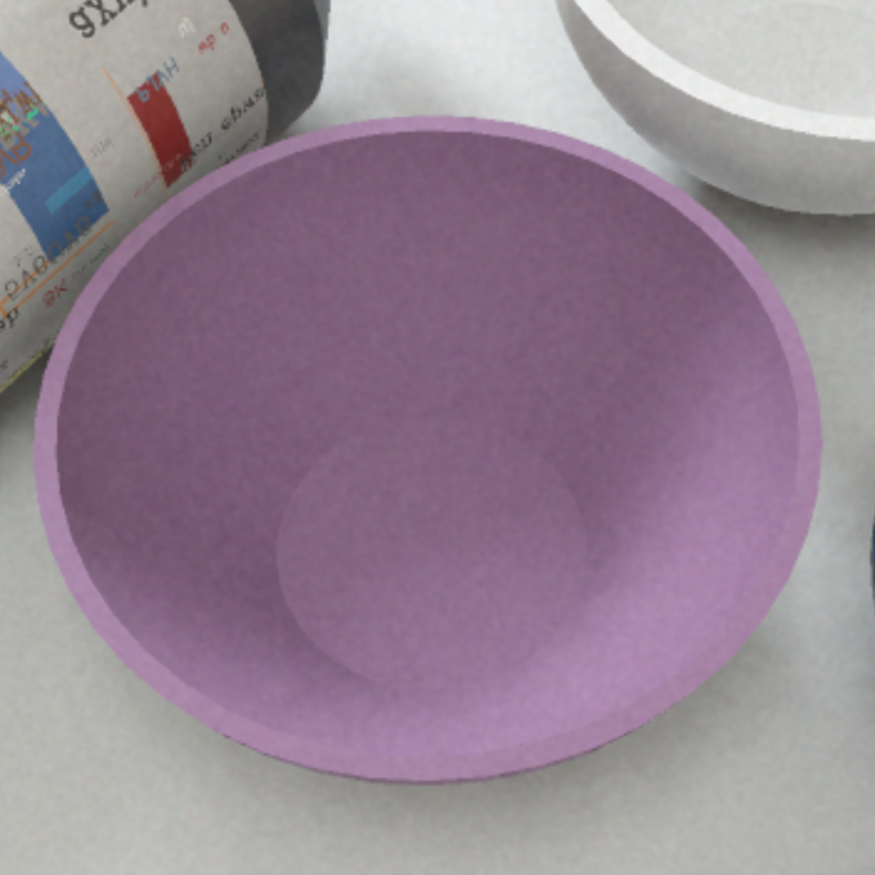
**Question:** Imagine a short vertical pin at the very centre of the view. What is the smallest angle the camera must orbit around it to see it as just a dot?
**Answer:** 32°

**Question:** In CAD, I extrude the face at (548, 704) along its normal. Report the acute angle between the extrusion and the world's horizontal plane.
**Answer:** 38°

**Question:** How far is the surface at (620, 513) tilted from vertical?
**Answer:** 43°

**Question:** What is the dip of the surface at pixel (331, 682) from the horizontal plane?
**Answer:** 47°

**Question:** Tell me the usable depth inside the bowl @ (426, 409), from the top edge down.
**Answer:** 4.1 cm

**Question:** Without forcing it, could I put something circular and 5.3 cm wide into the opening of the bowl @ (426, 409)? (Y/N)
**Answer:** Y

